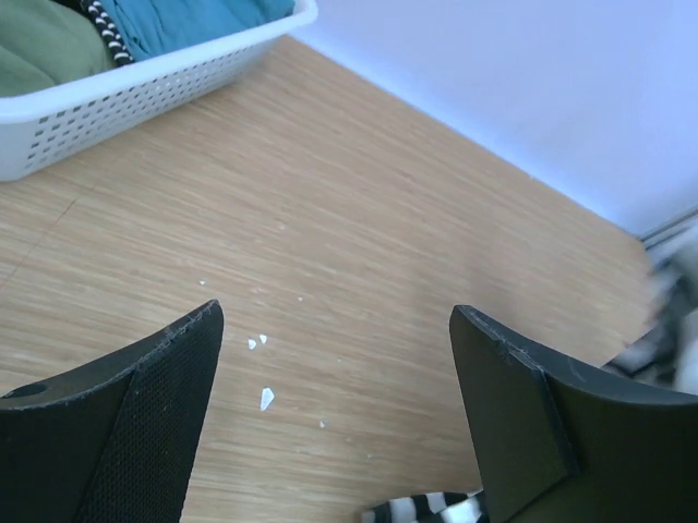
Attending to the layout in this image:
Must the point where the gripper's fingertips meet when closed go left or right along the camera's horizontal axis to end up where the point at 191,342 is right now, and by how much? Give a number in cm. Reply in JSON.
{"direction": "left", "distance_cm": 4.1}

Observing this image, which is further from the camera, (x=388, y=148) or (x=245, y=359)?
(x=388, y=148)

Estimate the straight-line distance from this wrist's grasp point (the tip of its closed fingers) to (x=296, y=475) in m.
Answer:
0.187

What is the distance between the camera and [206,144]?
393 mm

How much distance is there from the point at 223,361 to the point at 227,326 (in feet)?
0.083

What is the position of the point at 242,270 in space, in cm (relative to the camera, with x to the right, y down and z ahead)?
(-8.6, 0.5, 34.5)

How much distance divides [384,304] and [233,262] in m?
0.146

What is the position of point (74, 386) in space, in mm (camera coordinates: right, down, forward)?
(-52, 23, 80)

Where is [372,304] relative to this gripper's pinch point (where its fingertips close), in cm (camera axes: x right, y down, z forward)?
(2.4, 1.9, 24.9)

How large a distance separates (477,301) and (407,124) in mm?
277

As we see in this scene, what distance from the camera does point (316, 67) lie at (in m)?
0.560

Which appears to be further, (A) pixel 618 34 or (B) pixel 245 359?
(A) pixel 618 34

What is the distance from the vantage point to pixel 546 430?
0.083 m

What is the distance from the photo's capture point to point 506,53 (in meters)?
0.610

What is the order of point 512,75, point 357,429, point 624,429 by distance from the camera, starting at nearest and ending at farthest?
1. point 624,429
2. point 357,429
3. point 512,75

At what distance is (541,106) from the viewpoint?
0.675m

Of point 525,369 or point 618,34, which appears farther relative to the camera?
point 618,34

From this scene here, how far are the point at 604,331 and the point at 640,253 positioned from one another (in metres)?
0.339

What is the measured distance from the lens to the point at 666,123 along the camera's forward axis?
27.22 inches

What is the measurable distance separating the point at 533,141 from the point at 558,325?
1.131 ft

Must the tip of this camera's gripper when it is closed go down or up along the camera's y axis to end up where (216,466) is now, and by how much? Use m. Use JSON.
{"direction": "down", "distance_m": 0.107}

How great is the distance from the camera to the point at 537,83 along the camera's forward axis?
25.34 inches

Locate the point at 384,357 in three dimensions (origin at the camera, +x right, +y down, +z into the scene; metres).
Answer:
(0.030, 0.082, 0.374)

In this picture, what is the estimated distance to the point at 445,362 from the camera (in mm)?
410

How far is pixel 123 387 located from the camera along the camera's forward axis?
8.2 cm

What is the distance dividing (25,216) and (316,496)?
0.879ft

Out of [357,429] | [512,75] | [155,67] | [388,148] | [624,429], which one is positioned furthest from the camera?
[512,75]
